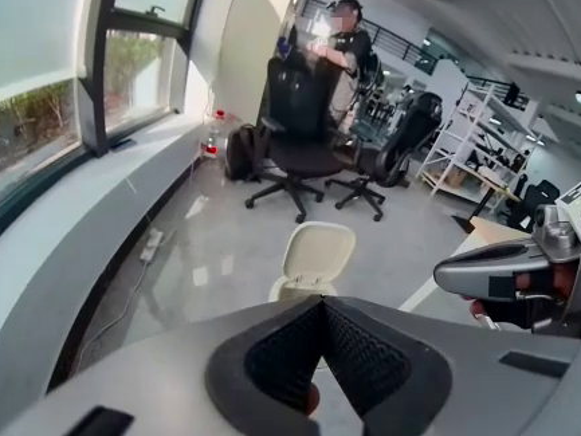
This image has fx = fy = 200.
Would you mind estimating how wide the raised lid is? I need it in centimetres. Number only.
19.0
